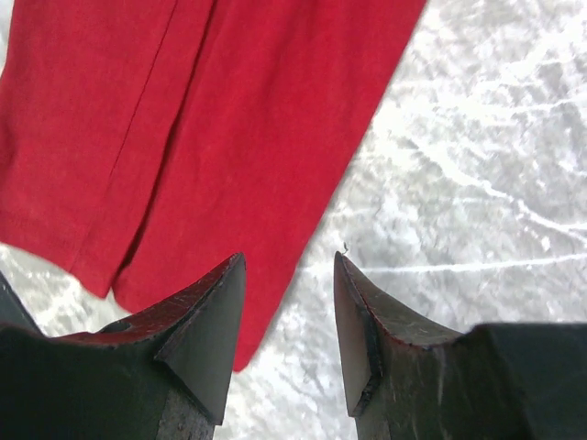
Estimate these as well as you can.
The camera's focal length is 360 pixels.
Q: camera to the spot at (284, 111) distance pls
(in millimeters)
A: 229
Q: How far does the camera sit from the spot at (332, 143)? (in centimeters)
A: 23.0
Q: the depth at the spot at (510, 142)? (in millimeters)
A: 218
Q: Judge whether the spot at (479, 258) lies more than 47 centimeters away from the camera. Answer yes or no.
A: no
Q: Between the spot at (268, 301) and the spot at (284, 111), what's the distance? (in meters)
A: 0.134
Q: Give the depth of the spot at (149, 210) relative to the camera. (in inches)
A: 10.3
